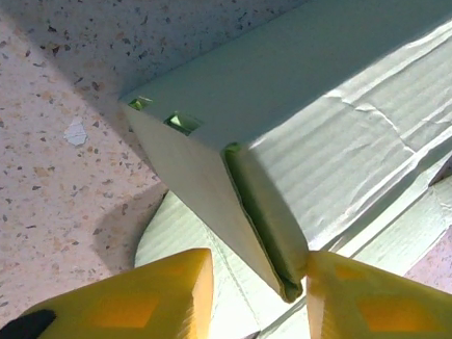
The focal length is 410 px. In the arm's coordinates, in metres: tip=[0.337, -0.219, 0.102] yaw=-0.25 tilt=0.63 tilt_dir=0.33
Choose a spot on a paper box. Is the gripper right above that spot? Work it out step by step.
Paper box: at (388, 113)
Where the gripper would land: (257, 271)
Error right in the picture ~ 0.029 m
Error up in the picture ~ 0.036 m
Picture right, in the arm's axes = (cos(yaw), sin(yaw)) = (cos(-0.25), sin(-0.25)) = (0.969, -0.247)
Picture up, in the arm's axes = (-sin(yaw), cos(yaw)) = (0.247, 0.969)
Move = error right * picture right + error up * picture up = 0.029 * (0.969, -0.247) + 0.036 * (0.247, 0.969) = (0.037, 0.028) m
New position = tip + move = (0.337, -0.219) + (0.037, 0.028) = (0.374, -0.191) m
Length of the move = sqrt(0.037**2 + 0.028**2) = 0.046 m
Lined up (within 0.02 m)? 0.046 >= 0.02, so no
